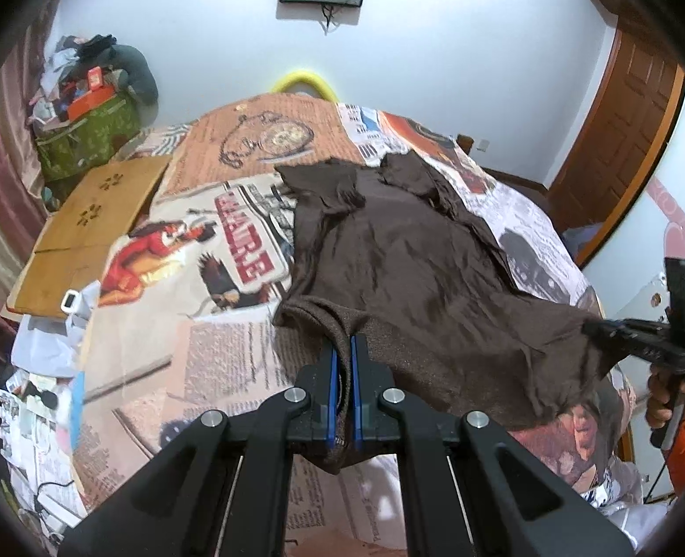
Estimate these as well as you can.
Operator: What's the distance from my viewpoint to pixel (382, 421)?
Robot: 7.0 centimetres.
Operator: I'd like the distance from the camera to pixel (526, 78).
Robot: 111.2 centimetres.
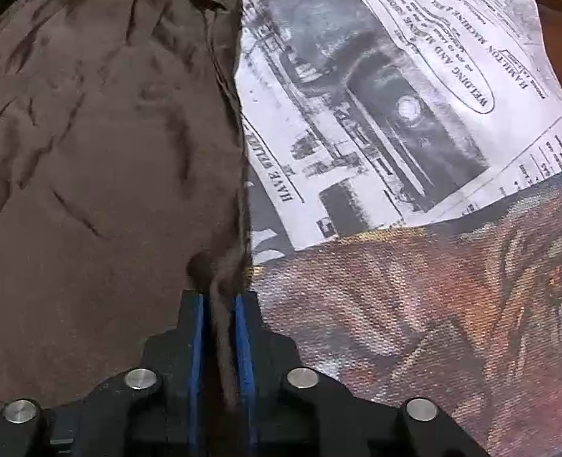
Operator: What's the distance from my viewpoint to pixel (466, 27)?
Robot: 18.4 centimetres.
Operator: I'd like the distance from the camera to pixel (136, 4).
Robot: 21.7 centimetres.
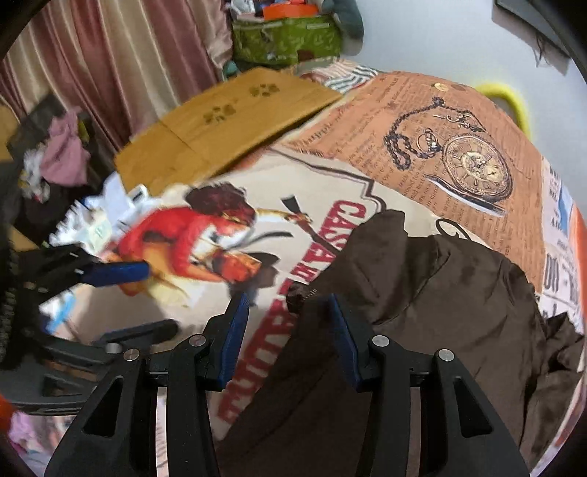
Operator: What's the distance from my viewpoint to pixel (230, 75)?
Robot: 116.5 centimetres.
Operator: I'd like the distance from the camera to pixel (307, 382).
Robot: 11.5 centimetres.
